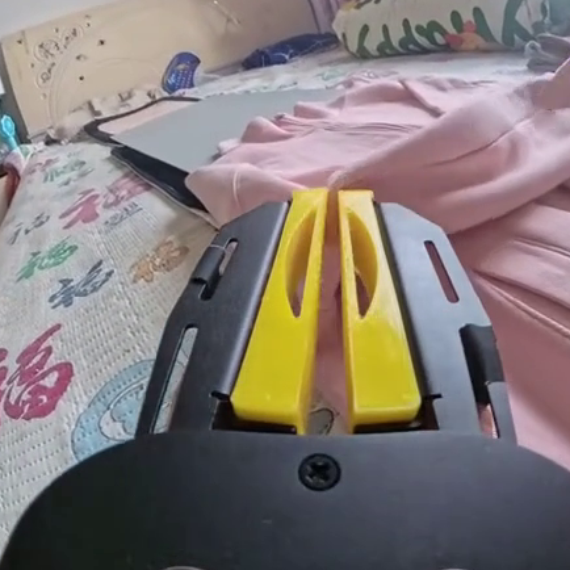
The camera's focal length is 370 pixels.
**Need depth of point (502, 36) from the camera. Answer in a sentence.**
The camera depth at point (502, 36) is 938 millimeters.

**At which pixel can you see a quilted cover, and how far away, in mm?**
(36, 328), 402 millimeters

